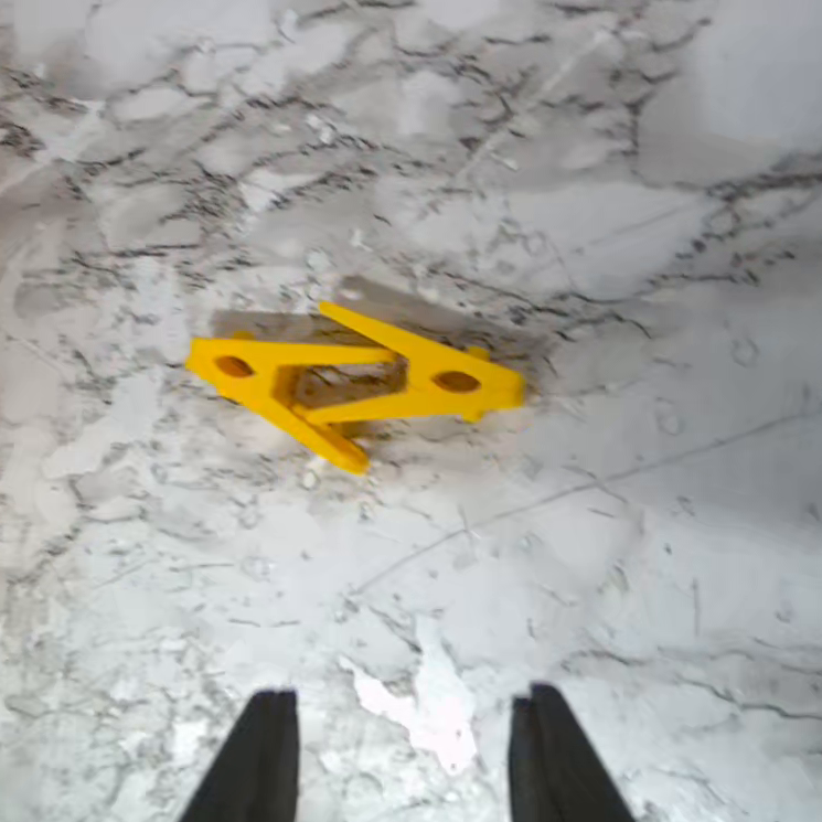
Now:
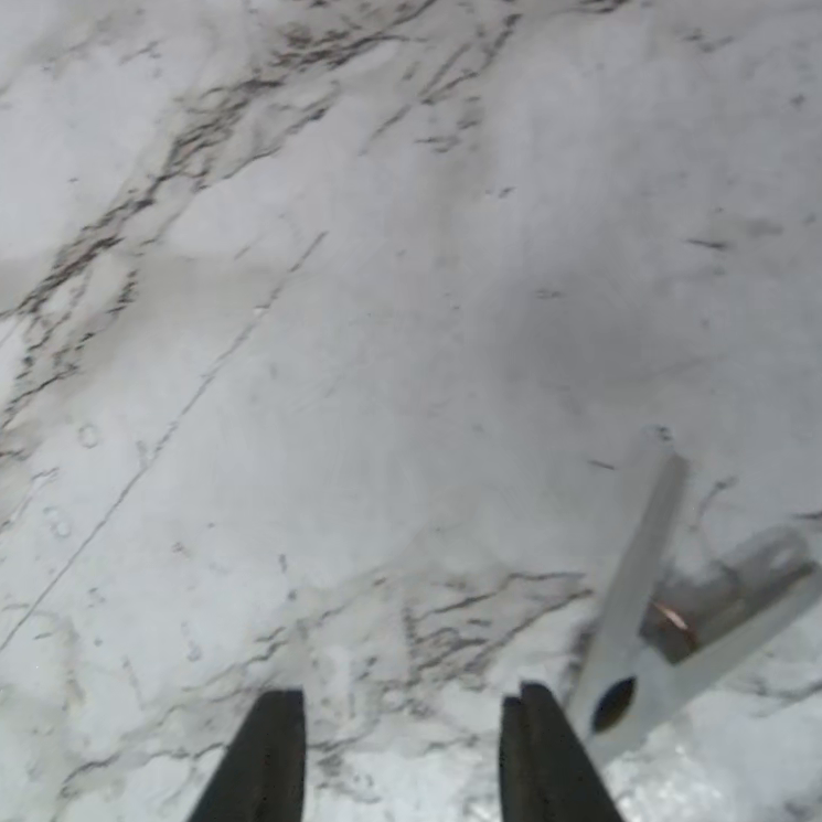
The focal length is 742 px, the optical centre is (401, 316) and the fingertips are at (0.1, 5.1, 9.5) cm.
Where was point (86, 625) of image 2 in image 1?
[660, 527]
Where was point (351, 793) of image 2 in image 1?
out of view
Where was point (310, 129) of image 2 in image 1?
out of view
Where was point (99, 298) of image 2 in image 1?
[819, 225]
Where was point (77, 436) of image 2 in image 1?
[730, 346]
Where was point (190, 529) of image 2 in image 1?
out of view
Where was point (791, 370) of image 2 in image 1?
out of view
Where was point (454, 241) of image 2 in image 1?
out of view
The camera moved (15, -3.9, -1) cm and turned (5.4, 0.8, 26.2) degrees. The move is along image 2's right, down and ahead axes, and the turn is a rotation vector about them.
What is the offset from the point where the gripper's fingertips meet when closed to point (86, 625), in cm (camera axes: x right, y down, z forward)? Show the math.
Same point in image 1: (660, 527)
Lens distortion: small
Corrected for the turn = (660, 527) rotated by (-5.4, -0.8, -26.2) degrees = (738, 463)
Parallax in x = 738 - 86 = 652 px
Pixels from centre = 738 - 401 = 337 px
Depth = (focal length * move right - pixels from centre * move ahead) / parallax = (742 * 15 - 337 * (-1)) / 652 = (11130 - (-337)) / 652 = 11467 / 652 = 17.6 cm
Right of the camera: about -7.4 cm
Down from the camera: about 6.8 cm
Offset = (right, down, depth) - fingertips = (-7.4, 6.8, 17.6) - (0.1, 5.1, 9.5) = (-7.5, 1.7, 8.1) cm
Is that point where the fingertips would close? no
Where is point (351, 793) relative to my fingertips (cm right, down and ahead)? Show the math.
Same point in image 1: out of view, so can't triangulate
Depth by eye: about 15.5 cm
Right of the camera: about -1.0 cm
Down from the camera: about 9.3 cm
Offset = (right, down, depth) - fingertips = (-1.0, 9.3, 15.5) - (0.1, 5.1, 9.5) = (-1.1, 4.2, 6.0) cm
Is that point where the fingertips would close? no
